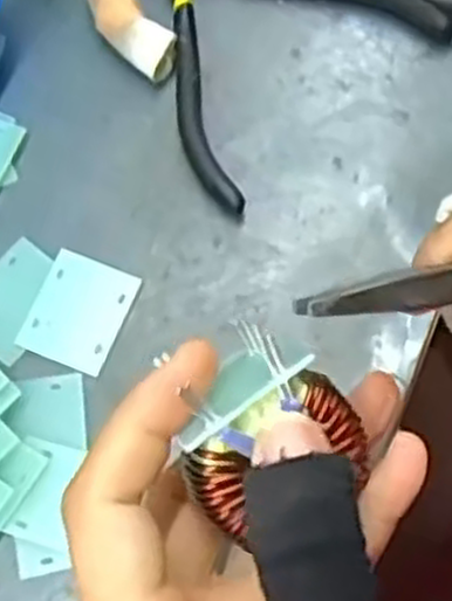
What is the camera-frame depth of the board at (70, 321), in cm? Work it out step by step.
Opposite edges: (101, 262), (53, 362)
Actual span across the line of sight ≈ 3.5 cm
Span in pixels = √((101 - 53)² + (362 - 262)²) = 111 px
Focal length ≈ 910 px
Depth = focal length · actual span / span in pixels = 910 · 3.5 / 111 = 28.7 cm
